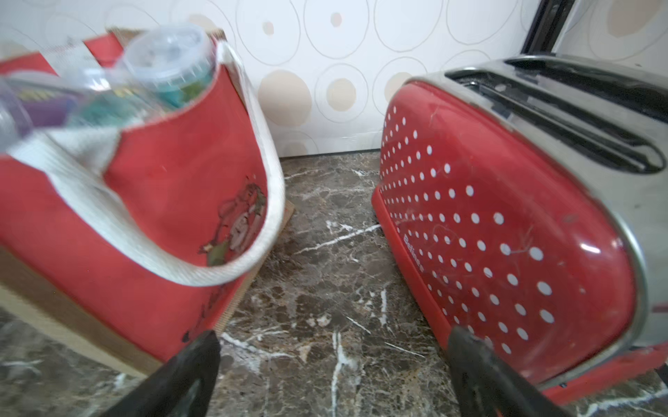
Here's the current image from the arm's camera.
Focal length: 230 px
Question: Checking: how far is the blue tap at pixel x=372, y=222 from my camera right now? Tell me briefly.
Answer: No blue tap in view, so I can't say.

Question: Locate the red dotted toaster and estimate the distance from the camera (inches).
Answer: x=506, y=224, 5.2in

Question: Find a red side panel and give the pixel.
Answer: x=162, y=202

